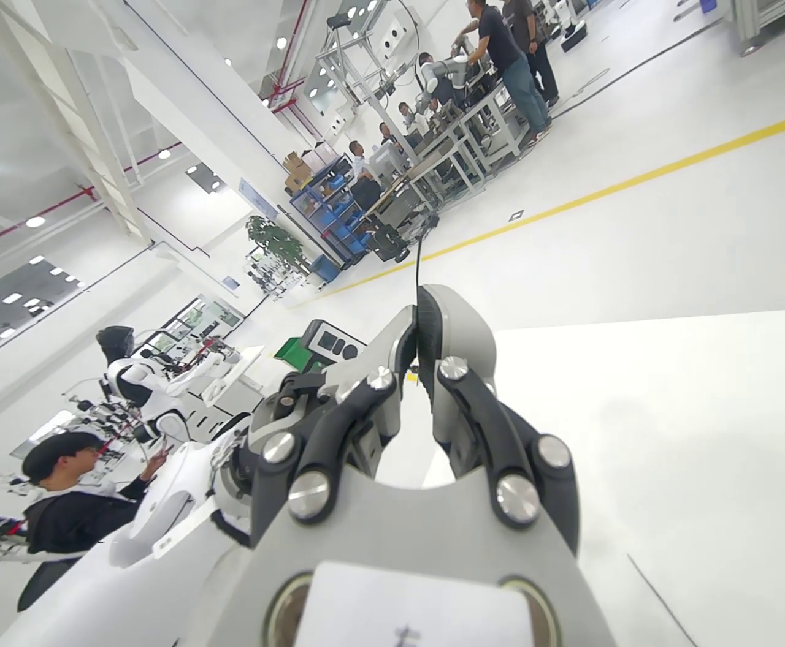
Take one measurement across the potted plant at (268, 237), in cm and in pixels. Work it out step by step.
Actual size ≈ 131.1 cm
Opposite edges: (247, 223), (308, 264)
Apparent size = √((308 - 247)² + (264 - 223)²) = 73 px
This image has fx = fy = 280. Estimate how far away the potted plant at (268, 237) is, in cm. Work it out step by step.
Distance from the camera = focal length × actual size / apparent size = 280 × 131.1 / 73 = 502.8 cm
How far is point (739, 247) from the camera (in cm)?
106.4
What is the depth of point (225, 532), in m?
0.18
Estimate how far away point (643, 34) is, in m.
3.46
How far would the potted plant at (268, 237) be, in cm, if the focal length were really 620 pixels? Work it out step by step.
Distance from the camera = focal length × actual size / apparent size = 620 × 131.1 / 73 = 1113.5 cm
